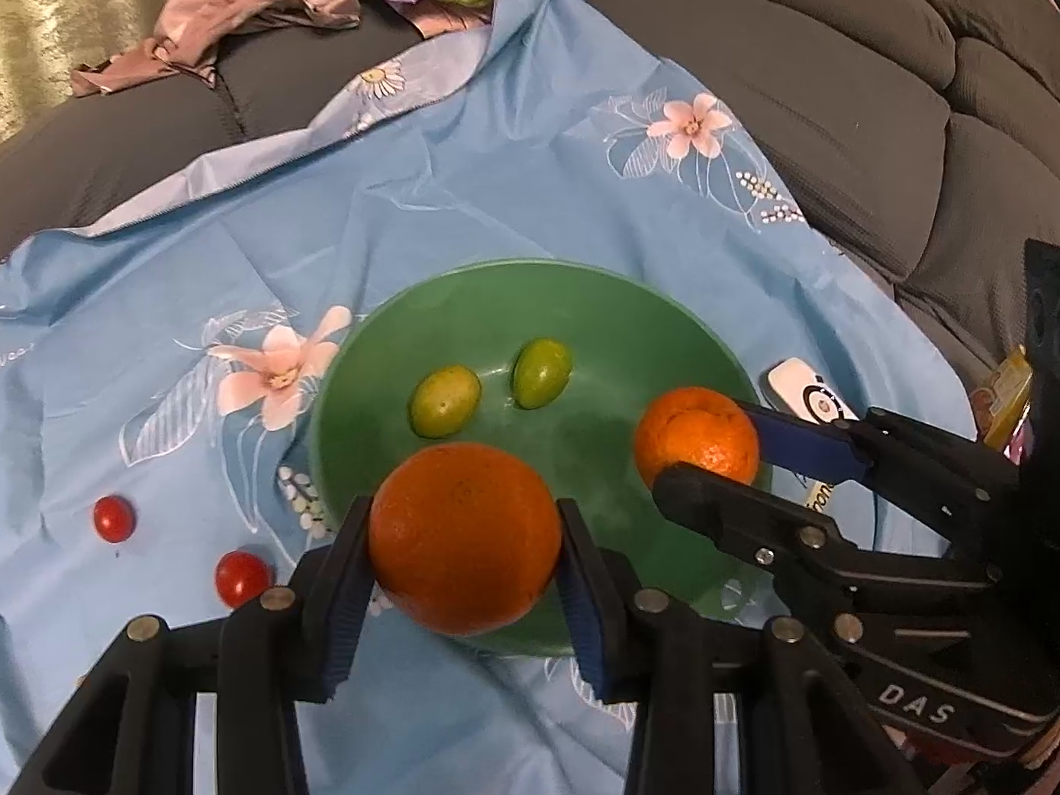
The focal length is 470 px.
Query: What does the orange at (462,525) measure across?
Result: 0.041m
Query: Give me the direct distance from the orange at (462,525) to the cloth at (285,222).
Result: 0.414m
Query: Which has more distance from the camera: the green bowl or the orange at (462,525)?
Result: the green bowl
